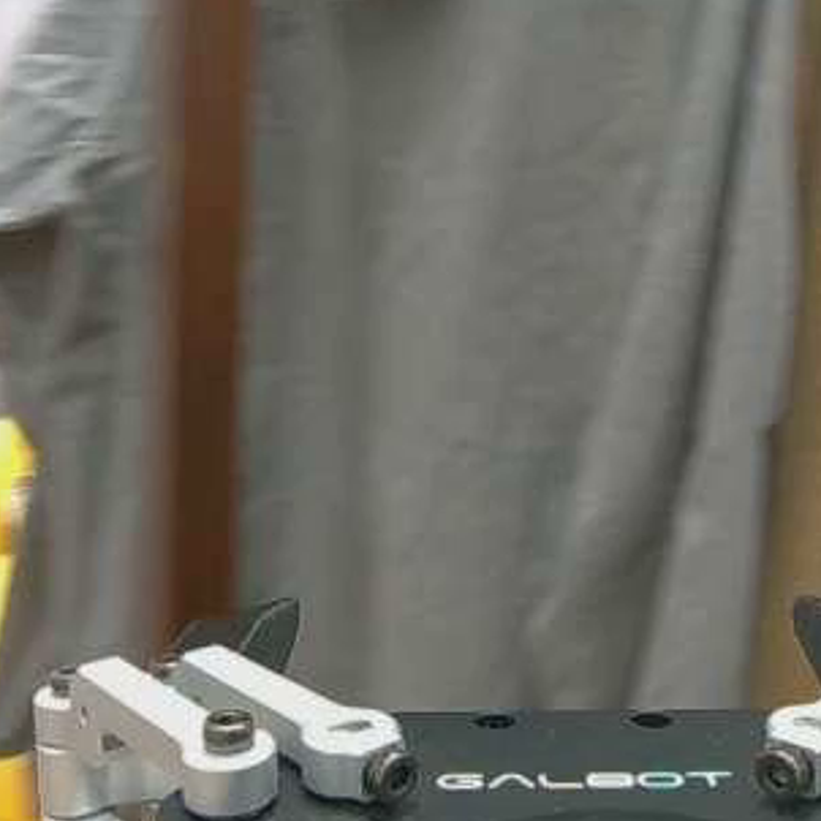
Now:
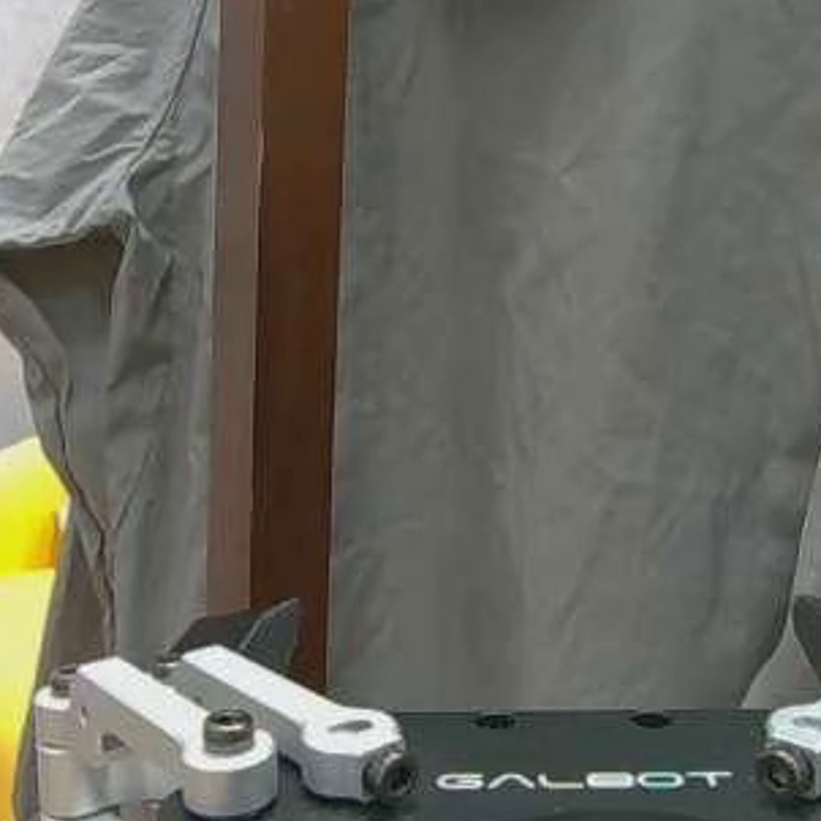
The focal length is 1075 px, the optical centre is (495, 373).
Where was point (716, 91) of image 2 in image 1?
[542, 113]
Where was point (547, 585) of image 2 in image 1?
[407, 527]
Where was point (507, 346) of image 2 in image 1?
[378, 327]
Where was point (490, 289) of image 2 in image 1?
[366, 278]
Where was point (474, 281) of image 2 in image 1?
[354, 272]
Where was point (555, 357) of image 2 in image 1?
[415, 335]
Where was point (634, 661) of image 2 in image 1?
[477, 588]
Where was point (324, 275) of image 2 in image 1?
[224, 266]
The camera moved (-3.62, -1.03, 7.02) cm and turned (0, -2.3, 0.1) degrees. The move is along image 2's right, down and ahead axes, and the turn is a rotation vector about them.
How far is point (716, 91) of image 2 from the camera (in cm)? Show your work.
Match in image 1: (542, 113)
Lens distortion: small
With the camera's turn undone = (542, 113) rotated by (0, 2.3, -0.1) degrees = (585, 112)
Parallax in x = 585 - 716 = -131 px
Pixels from centre = 585 - 495 = 90 px
Depth = (focal length · move right - pixels from centre · move ahead) / parallax = (1075 · (-3.62) - 90 · 7.02) / (-131) = (-3891.5 - 631.8) / (-131) = -4523.3 / (-131) = 34.5 cm
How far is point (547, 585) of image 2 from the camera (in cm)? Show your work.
Match in image 1: (407, 527)
Lens distortion: small
With the camera's turn undone = (407, 527) rotated by (0, 2.3, -0.1) degrees = (451, 527)
Parallax in x = 451 - 547 = -96 px
Pixels from centre = 451 - 495 = -44 px
Depth = (focal length · move right - pixels from centre · move ahead) / parallax = (1075 · (-3.62) - (-44) · 7.02) / (-96) = (-3891.5 - (-308.88)) / (-96) = -3582.62 / (-96) = 37.3 cm
